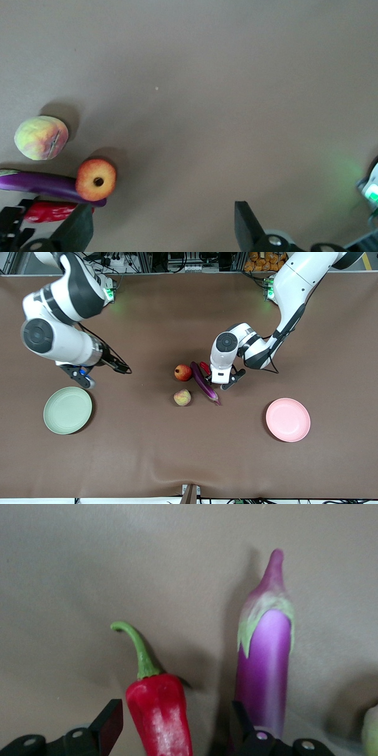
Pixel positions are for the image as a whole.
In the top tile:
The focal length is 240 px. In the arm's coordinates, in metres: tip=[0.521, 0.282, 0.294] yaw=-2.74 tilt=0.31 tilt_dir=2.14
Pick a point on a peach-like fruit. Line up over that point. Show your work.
Peach-like fruit: at (41, 137)
Spot straight below the gripper: (163, 85)
Error right in the picture ≈ -0.193 m
Error up in the picture ≈ -0.059 m
Picture right, in the arm's axes = (cos(yaw), sin(yaw)) = (cos(-2.74), sin(-2.74)) = (-0.920, -0.391)
Picture up, in the arm's axes = (-sin(yaw), cos(yaw)) = (0.391, -0.920)
Move = error right * picture right + error up * picture up = -0.193 * (-0.920, -0.391) + (-0.059) * (0.391, -0.920) = (0.154, 0.130) m
New position = tip + move = (0.521, 0.282) + (0.154, 0.130) = (0.675, 0.412) m
Distance to move = sqrt(0.154^2 + 0.130^2) = 0.202 m
Lined up already (within 0.02 m)? 0.202 >= 0.02, so no
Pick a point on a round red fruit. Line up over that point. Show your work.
Round red fruit: at (95, 179)
Spot straight below the gripper: (163, 85)
Error right in the picture ≈ -0.124 m
Error up in the picture ≈ -0.148 m
Picture right, in the arm's axes = (cos(yaw), sin(yaw)) = (cos(-2.74), sin(-2.74)) = (-0.920, -0.391)
Picture up, in the arm's axes = (-sin(yaw), cos(yaw)) = (0.391, -0.920)
Move = error right * picture right + error up * picture up = -0.124 * (-0.920, -0.391) + (-0.148) * (0.391, -0.920) = (0.056, 0.185) m
New position = tip + move = (0.521, 0.282) + (0.056, 0.185) = (0.577, 0.467) m
Distance to move = sqrt(0.056^2 + 0.185^2) = 0.193 m
Lined up already (within 0.02 m)? 0.193 >= 0.02, so no
